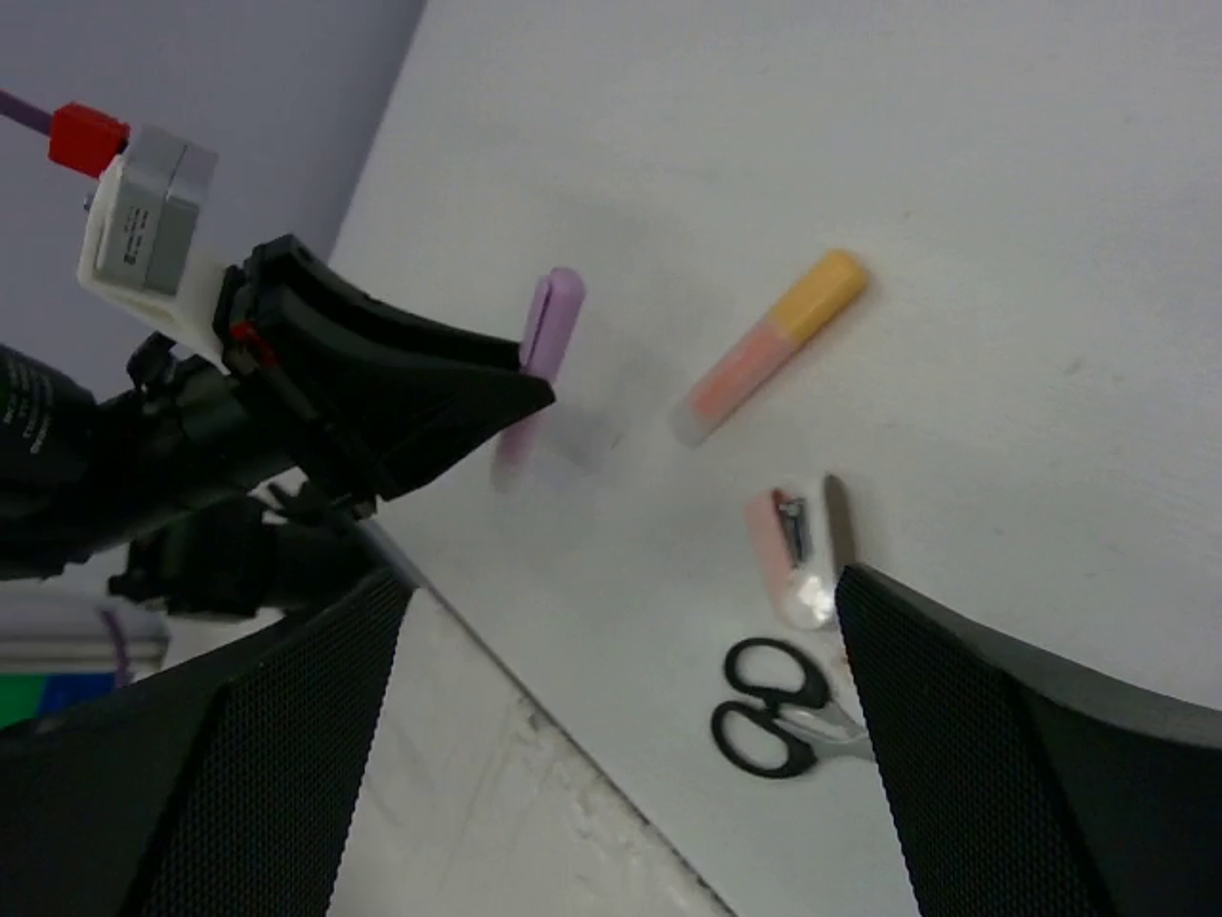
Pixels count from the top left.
Is the orange highlighter more than 5 cm in width? (yes/no) -> no
Estimate the physical length of the orange highlighter from the picture. Use cm. -> 12.3 cm
Distance between the scissors at pixel column 764, row 709 and the orange highlighter at pixel column 774, row 344 please
Use cm. -> 16.4 cm
